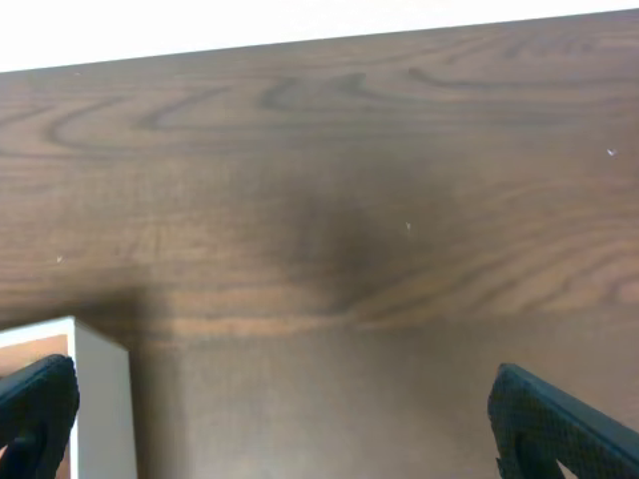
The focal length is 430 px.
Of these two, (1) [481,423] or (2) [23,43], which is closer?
(1) [481,423]

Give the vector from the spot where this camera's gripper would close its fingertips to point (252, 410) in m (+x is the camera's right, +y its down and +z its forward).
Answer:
(-0.043, 0.099, 0.240)

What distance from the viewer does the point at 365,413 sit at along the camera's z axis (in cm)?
33.9

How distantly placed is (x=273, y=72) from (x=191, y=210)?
19.6 cm

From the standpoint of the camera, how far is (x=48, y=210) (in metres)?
0.400

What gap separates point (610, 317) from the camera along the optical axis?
381 mm

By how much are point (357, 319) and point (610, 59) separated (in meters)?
0.423

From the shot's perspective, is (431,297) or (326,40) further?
(326,40)

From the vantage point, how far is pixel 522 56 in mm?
512

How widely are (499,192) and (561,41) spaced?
23.2 centimetres

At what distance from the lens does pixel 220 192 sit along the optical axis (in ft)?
1.372

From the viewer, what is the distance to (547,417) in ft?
0.260

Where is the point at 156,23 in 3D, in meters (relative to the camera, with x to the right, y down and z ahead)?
(-0.178, -0.236, 0.452)

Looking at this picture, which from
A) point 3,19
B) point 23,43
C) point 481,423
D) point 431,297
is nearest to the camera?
point 481,423

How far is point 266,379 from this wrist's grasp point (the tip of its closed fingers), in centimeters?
26.4

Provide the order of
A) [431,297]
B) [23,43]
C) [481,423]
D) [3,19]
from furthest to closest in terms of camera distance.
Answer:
[23,43] > [3,19] > [431,297] > [481,423]

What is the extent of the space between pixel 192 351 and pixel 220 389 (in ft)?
0.128

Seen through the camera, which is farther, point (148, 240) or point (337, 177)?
point (337, 177)

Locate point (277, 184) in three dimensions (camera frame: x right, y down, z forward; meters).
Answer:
(-0.042, -0.055, 0.425)

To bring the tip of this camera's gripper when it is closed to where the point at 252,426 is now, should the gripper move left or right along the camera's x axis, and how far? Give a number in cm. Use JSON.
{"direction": "left", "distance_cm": 4.3}

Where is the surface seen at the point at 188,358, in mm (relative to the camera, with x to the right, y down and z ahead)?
(-109, 99, 348)

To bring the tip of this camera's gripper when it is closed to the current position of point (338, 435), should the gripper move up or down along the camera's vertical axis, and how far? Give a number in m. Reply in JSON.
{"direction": "down", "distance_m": 0.115}

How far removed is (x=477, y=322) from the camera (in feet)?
1.226

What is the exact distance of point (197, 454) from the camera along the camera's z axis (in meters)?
0.318

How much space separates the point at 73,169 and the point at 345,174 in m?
0.279

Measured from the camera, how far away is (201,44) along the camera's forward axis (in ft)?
1.607

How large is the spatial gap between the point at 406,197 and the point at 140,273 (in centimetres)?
25.9
